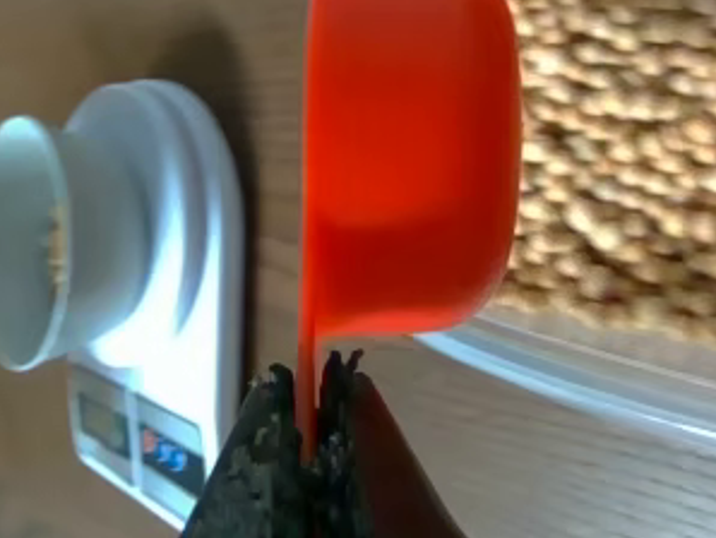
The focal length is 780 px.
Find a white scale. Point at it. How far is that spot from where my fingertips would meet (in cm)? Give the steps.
Where the fingertips would meet: pixel (288, 450), depth ~ 9.5 cm
White scale: pixel (157, 380), depth ~ 38.3 cm
Ahead = object depth - fingertip depth = 38.3 - 9.5 = 28.8 cm
Right of the fingertips ~ -6.5 cm
Down from the fingertips ~ 7.2 cm
Total distance = sqrt(ahead**2 + right**2 + down**2) = sqrt(28.8**2 + (-6.5)**2 + 7.2**2) = 30.4 cm
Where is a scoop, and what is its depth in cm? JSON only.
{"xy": [412, 92], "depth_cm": 9.2}
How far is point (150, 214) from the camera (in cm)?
36.0
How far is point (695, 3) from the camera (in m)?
0.171
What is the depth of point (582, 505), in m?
0.236
